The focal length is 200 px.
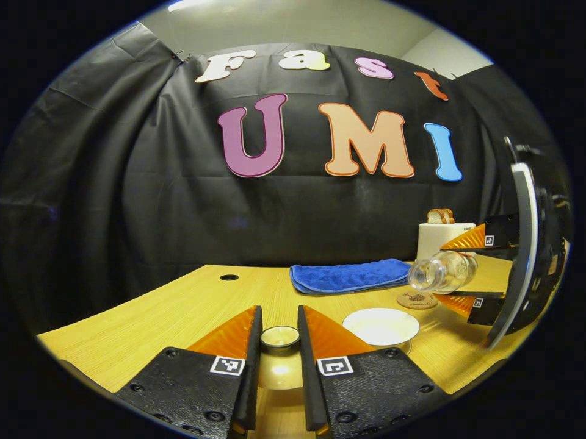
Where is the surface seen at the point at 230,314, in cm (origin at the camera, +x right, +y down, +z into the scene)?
(-10.9, 19.3, 29.9)

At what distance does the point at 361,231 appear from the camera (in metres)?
0.615

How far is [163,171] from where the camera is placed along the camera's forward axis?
0.583 m

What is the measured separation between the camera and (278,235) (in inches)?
24.72

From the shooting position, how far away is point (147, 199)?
54.2 centimetres

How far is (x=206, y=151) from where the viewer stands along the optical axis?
616 mm

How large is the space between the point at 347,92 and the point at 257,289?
83.4 cm

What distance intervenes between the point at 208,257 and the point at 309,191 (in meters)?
0.430

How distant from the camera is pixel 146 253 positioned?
53.9 centimetres

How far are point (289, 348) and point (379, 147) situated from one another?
26.85 inches

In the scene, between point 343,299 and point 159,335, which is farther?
point 343,299

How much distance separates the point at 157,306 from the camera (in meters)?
0.281

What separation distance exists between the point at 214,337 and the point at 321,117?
0.712 metres

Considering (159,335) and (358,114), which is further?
(358,114)

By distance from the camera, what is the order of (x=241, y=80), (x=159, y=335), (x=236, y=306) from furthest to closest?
(x=241, y=80)
(x=236, y=306)
(x=159, y=335)

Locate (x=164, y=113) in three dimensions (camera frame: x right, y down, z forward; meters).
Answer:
(-0.499, -0.490, 0.546)

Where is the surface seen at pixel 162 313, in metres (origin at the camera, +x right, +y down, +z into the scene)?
(-0.235, 0.194, 0.258)

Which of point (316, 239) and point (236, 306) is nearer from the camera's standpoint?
point (236, 306)

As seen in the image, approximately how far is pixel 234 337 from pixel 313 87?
0.855 meters

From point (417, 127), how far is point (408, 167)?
0.737ft

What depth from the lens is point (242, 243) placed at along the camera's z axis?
2.068 ft

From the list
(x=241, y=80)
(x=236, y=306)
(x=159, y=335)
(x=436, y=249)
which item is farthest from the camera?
(x=241, y=80)

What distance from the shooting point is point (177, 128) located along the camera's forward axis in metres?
0.588
